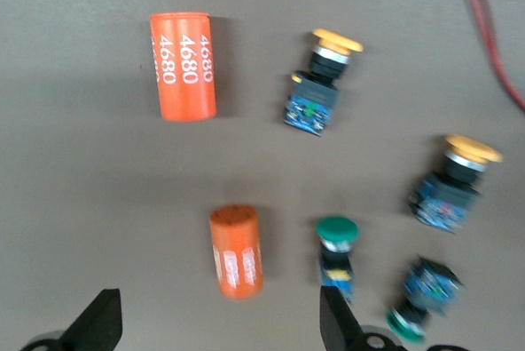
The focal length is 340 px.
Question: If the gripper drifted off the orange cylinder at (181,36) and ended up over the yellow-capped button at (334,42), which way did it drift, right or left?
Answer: right

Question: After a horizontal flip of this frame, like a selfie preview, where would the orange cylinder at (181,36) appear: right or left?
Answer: right

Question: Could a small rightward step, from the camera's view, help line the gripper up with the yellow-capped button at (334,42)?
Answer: yes

